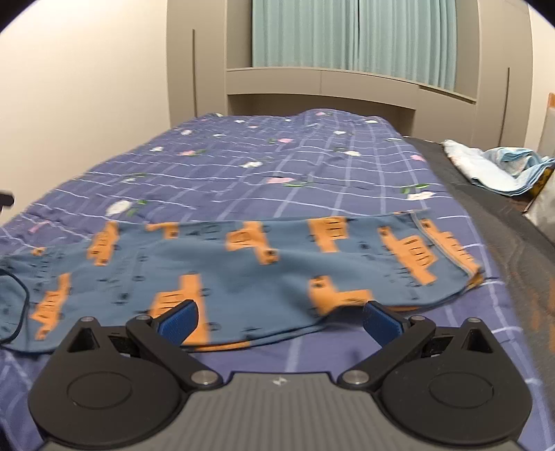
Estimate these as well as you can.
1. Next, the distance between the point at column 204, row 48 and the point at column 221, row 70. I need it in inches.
10.0 inches
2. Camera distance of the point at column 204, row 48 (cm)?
146.7 centimetres
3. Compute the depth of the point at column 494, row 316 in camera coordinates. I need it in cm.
18.1 centimetres
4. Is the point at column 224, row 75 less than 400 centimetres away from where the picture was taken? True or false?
true
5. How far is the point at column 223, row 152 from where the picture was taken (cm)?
63.6 centimetres
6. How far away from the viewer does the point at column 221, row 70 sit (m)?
1.556 metres
